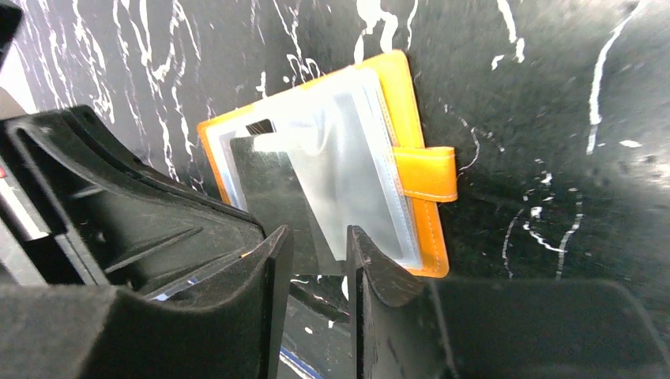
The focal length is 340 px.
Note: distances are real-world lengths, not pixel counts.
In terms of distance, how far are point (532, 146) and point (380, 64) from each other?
0.07 m

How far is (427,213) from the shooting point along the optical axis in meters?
0.15

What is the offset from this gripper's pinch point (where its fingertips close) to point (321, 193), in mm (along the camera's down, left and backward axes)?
(-18, -1, -31)

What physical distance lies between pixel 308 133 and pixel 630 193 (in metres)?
0.13

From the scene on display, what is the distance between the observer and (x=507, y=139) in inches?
5.05

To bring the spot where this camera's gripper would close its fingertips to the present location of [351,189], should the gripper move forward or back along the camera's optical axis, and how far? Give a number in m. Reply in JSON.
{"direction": "forward", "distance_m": 0.020}

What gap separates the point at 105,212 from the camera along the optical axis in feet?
0.55

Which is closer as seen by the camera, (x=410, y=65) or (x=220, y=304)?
(x=220, y=304)

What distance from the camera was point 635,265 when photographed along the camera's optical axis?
116 millimetres

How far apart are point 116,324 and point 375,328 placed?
1.79 inches

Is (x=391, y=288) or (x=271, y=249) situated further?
(x=271, y=249)

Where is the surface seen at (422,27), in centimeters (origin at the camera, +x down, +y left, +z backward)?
(-6.5, -3.4, -13.4)

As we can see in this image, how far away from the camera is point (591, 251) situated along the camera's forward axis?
0.12m

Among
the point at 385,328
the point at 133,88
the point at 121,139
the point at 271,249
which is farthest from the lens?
the point at 121,139

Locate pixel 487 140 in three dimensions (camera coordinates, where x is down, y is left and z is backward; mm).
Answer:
(-20, -59, -133)

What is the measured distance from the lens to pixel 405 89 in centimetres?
14.2

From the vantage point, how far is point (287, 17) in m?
0.17

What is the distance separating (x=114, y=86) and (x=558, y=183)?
36.2 cm

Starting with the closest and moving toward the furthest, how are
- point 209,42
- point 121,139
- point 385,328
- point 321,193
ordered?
point 385,328
point 321,193
point 209,42
point 121,139

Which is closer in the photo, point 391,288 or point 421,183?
point 391,288

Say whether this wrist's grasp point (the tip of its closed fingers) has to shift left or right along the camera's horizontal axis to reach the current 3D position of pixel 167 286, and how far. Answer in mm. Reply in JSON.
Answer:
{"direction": "left", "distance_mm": 83}

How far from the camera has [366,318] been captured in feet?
0.28

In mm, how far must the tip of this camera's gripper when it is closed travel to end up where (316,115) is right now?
59

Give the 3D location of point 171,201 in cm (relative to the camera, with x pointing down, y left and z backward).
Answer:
(0.4, 8.5, -17.6)

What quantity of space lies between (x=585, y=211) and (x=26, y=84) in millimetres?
681

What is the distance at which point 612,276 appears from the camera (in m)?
0.12

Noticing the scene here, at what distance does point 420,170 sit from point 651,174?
0.242ft
